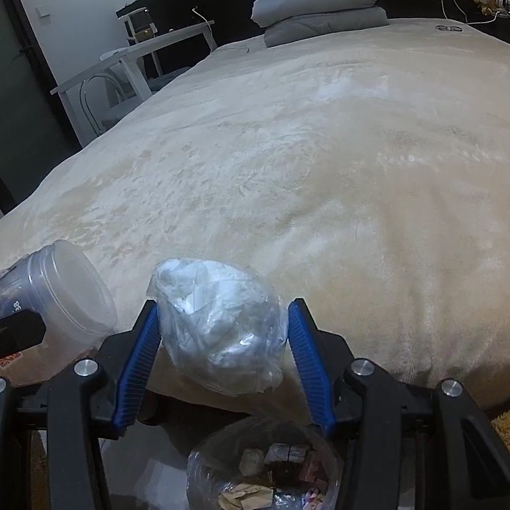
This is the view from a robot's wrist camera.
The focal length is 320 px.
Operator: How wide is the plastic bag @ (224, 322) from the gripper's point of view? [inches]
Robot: Approx. 1.8 inches
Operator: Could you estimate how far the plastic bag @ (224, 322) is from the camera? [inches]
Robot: Approx. 3.8 inches
